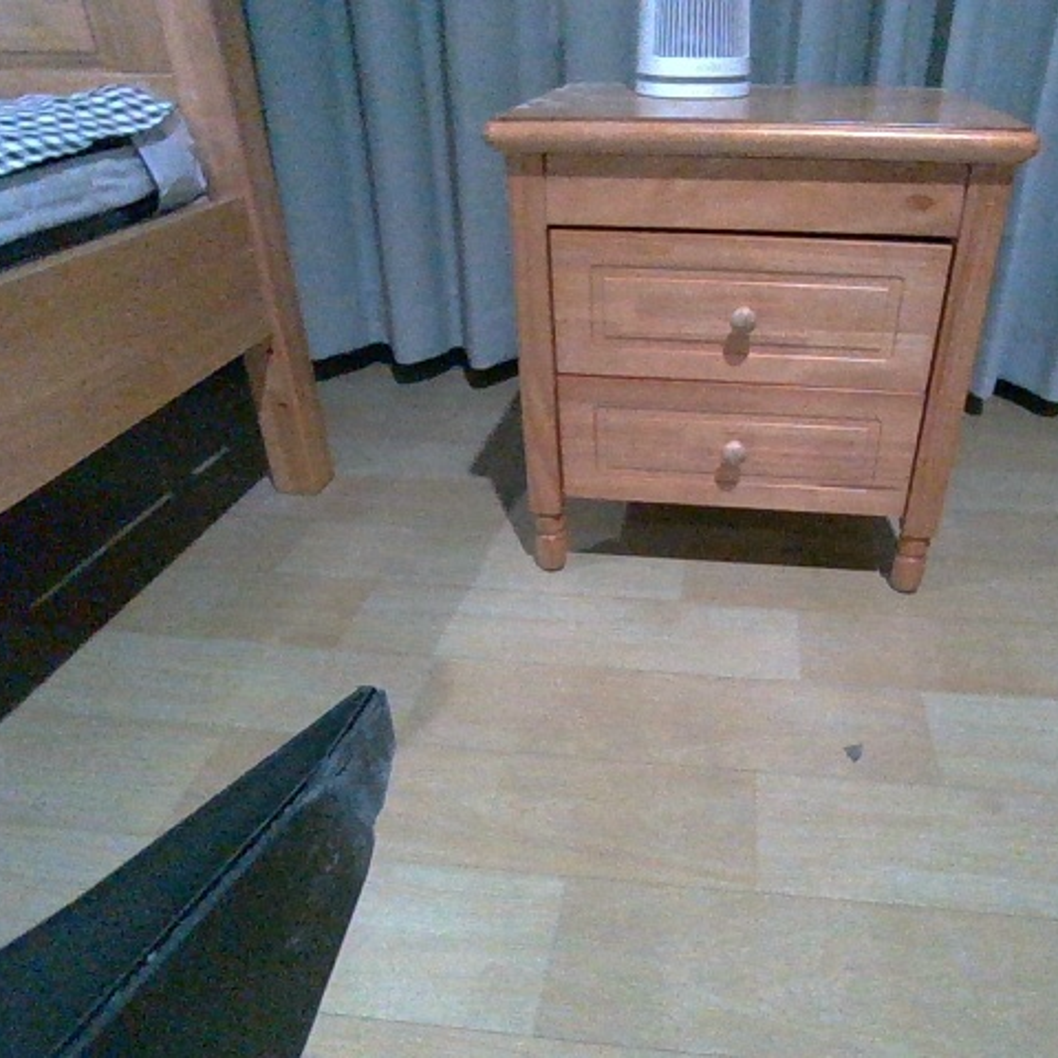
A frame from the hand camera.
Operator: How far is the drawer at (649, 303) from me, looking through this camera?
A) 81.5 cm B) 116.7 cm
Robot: A) 81.5 cm
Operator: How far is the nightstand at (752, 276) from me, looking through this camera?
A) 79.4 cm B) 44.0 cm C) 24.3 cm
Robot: A) 79.4 cm
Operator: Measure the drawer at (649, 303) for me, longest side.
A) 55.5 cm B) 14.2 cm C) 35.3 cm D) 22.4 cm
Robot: C) 35.3 cm
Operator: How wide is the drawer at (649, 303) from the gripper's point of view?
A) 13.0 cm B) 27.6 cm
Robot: A) 13.0 cm
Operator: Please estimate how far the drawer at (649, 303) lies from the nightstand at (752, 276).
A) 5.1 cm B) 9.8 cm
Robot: B) 9.8 cm
